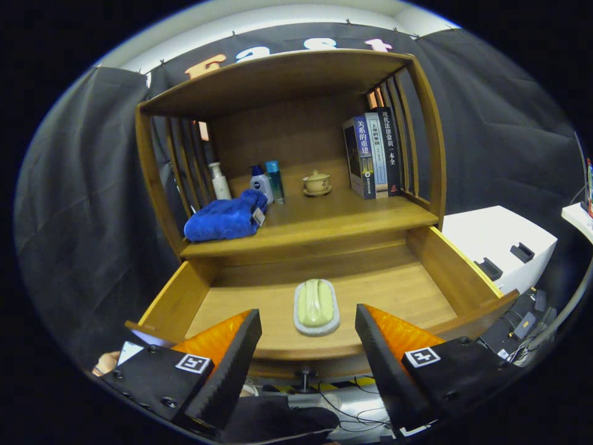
- Give the 3D distance separating the point at (291, 172) and the point at (431, 159). (in cm)
- 47.5 centimetres.
- Which has more distance from the camera: the point at (228, 201) or the point at (431, 159)?
- The point at (228, 201).
- What's the camera's distance to the point at (170, 313), in cm?
- 29.1 centimetres.
- Give me the direct distance from the point at (391, 162) to the point at (359, 299). (in cm)
- 39.2 centimetres.
- What's the depth of the point at (374, 266) in this frame, in cm?
- 42.8 centimetres.
- Estimate the distance that separates the point at (170, 313) and the point at (374, 266). (in cm)
- 45.1 centimetres.
- please estimate depth for the point at (391, 162)
(in cm)
- 46.8 centimetres.
- If I'm looking through this camera, how far away is the point at (291, 172), in cm?
- 69.2 centimetres.
